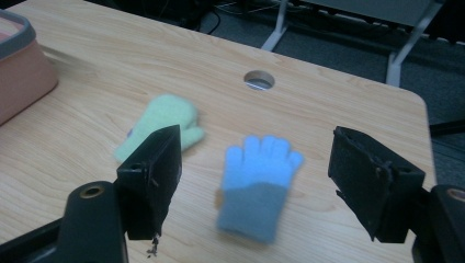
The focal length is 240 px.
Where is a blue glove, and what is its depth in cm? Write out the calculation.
Location: (262, 166)
Opposite edges: (223, 174), (287, 195)
Apparent size = √((287 − 223)² + (195 − 174)²) = 67 px
True size ≈ 7.1 cm
Distance = focal length × true size ÷ apparent size = 240 × 7.1 ÷ 67 = 25.4 cm
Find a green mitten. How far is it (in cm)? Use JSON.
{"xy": [170, 111], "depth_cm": 29.9}
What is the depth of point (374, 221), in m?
0.071
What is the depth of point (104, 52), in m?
0.410
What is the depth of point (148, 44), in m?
0.431
